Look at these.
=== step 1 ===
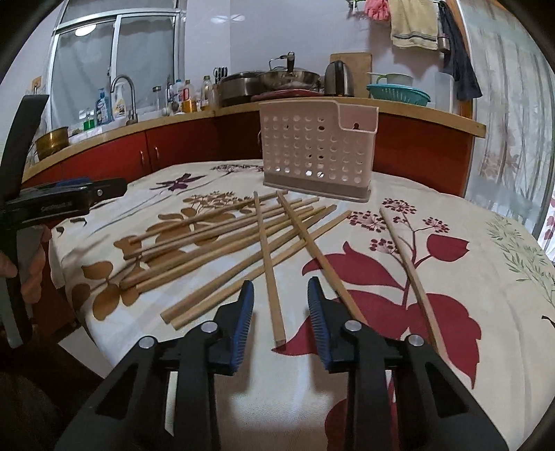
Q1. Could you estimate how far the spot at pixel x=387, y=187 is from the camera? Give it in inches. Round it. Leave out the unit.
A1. 14

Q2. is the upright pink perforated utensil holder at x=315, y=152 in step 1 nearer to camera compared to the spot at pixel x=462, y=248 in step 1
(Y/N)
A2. N

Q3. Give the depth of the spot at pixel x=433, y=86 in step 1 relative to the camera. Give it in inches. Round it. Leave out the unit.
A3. 26

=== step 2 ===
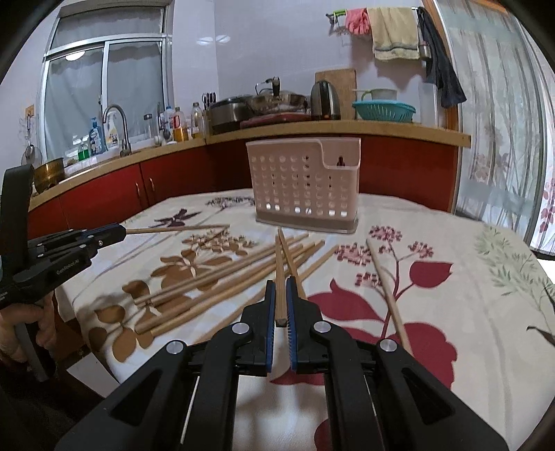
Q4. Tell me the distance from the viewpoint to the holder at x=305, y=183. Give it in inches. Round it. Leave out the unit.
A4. 13

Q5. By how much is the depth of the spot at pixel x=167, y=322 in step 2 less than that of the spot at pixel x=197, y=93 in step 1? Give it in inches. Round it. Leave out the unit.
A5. 38

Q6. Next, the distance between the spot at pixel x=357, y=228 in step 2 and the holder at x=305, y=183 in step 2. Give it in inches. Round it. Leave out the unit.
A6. 5

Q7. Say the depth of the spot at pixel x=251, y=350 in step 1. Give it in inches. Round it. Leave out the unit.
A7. 5

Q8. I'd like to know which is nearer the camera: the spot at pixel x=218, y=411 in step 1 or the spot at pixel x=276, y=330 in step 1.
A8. spot at pixel x=218, y=411 in step 1

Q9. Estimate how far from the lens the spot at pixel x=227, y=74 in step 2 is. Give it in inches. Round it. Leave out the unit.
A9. 54

